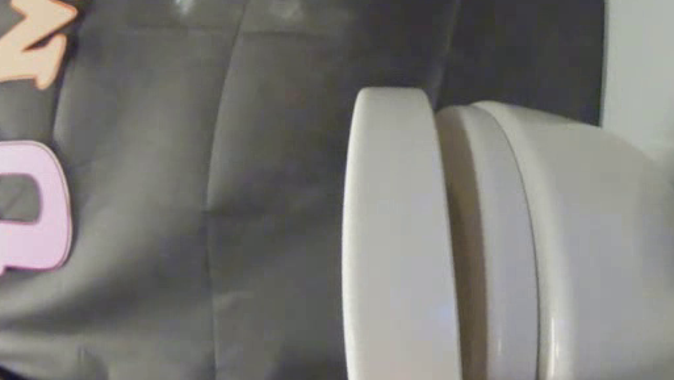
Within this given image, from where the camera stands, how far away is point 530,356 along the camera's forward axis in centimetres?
12.1

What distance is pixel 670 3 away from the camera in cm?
53.0

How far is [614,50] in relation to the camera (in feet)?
2.309

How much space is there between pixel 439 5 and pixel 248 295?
0.636m

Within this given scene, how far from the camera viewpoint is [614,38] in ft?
2.312

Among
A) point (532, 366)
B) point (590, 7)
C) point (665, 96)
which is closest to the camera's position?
point (532, 366)

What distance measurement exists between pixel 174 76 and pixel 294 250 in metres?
0.392

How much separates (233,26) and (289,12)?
96mm

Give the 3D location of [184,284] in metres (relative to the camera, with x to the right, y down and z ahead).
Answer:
(-0.281, 0.171, 0.715)

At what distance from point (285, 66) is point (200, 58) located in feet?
0.498

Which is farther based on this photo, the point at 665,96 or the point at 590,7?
the point at 590,7

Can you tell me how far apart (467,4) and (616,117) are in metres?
0.378

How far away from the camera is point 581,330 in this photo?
0.379 feet

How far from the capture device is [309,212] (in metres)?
0.697

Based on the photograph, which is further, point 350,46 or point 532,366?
point 350,46

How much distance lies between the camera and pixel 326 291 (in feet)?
2.346

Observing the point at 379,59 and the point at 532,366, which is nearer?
the point at 532,366

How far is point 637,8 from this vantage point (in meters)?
0.624

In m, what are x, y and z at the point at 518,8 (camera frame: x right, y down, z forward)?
(0.288, -0.387, 0.668)

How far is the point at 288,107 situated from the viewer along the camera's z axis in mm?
675

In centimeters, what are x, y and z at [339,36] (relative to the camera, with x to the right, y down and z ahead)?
(-1.5, -28.1, 66.3)

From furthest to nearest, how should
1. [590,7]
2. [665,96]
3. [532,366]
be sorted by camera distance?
1. [590,7]
2. [665,96]
3. [532,366]

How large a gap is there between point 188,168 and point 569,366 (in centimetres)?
66.8
